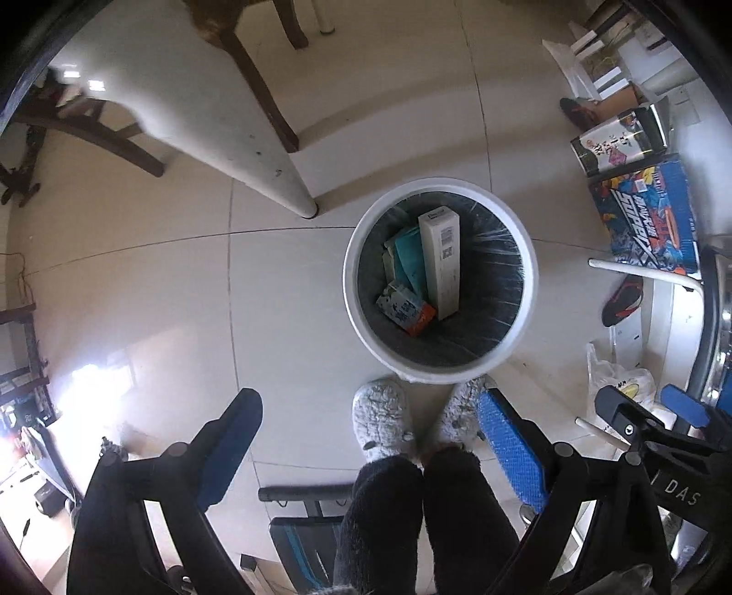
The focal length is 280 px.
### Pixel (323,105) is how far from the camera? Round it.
19 inches.

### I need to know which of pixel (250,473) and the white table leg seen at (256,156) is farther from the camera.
Pixel (250,473).

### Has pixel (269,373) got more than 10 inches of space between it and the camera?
Yep.

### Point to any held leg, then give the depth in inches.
Not visible.

